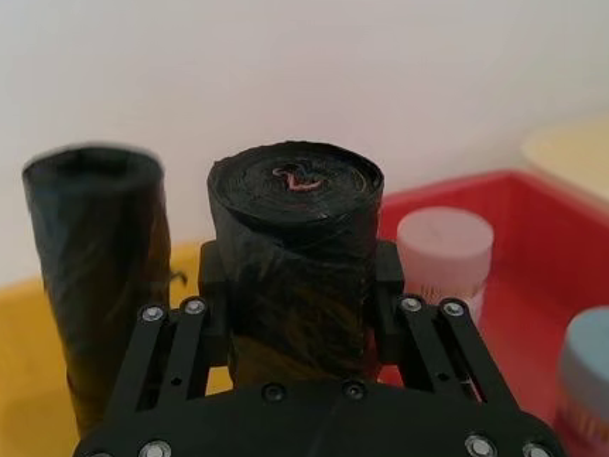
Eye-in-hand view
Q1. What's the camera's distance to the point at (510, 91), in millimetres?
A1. 517

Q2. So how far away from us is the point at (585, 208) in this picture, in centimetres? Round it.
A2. 38

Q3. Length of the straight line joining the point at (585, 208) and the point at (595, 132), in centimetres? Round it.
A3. 24

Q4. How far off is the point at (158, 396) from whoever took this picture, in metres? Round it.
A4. 0.13

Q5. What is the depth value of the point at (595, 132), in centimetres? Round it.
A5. 57

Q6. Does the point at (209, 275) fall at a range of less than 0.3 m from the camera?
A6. Yes

